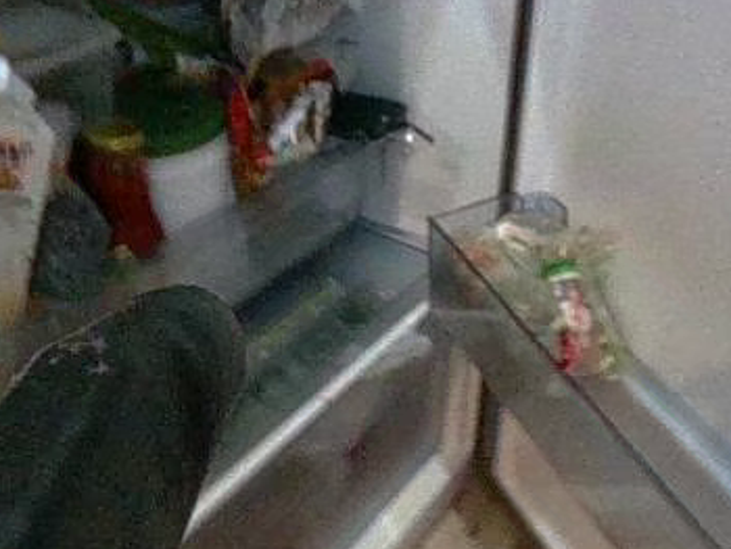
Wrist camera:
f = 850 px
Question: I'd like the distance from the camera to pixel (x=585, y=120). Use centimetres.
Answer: Roughly 64.3 cm from the viewpoint.

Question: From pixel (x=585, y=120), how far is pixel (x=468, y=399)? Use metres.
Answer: I'd say 0.347 m.

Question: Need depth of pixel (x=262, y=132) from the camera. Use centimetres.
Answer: Somewhere near 66.6 cm.

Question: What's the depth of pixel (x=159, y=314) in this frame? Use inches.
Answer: Roughly 3.6 in from the viewpoint.

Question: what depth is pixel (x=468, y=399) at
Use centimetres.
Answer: Depth: 87.6 cm.

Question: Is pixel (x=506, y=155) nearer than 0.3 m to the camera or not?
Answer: no

